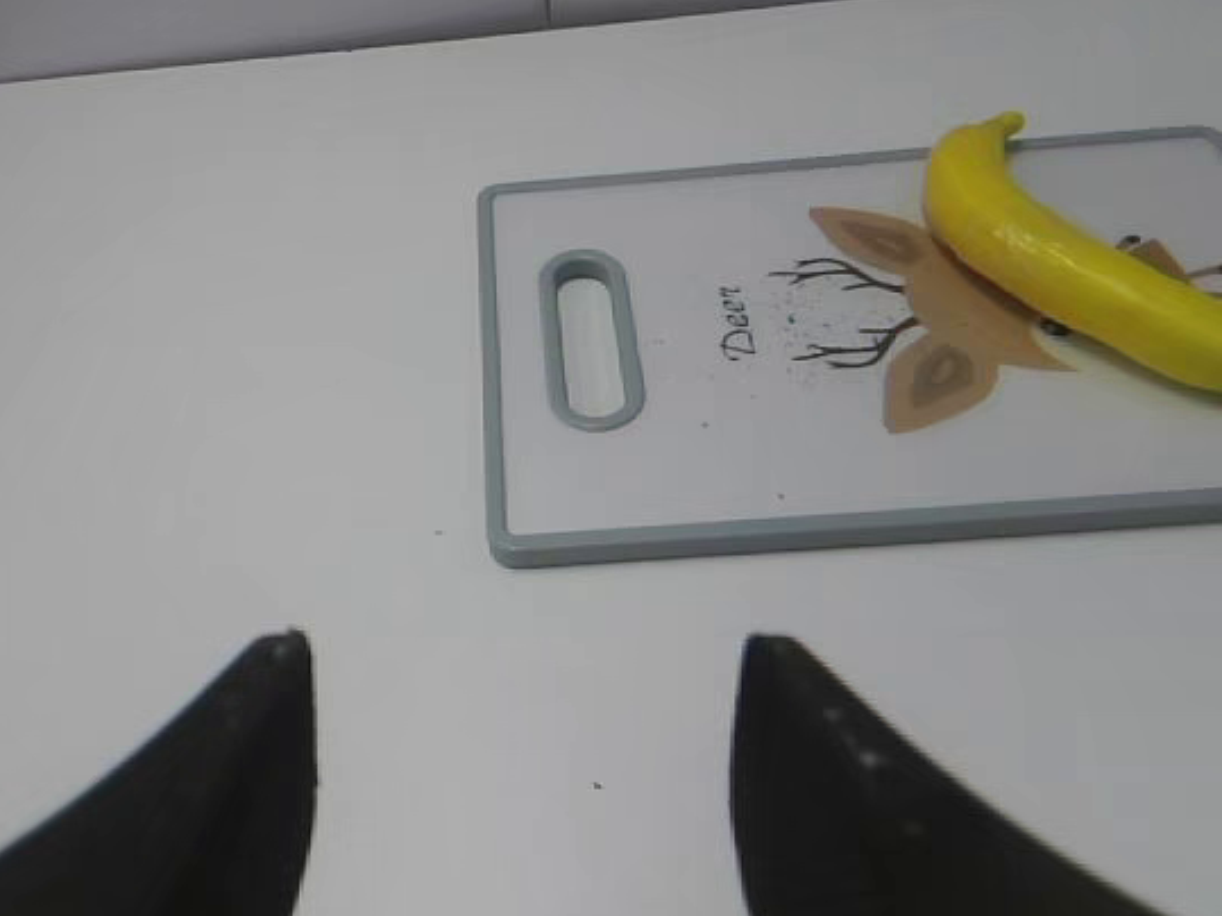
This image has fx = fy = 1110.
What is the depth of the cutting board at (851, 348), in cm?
46.4
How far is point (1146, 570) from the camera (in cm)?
39.7
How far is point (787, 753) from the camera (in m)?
0.099
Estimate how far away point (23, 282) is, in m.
0.549
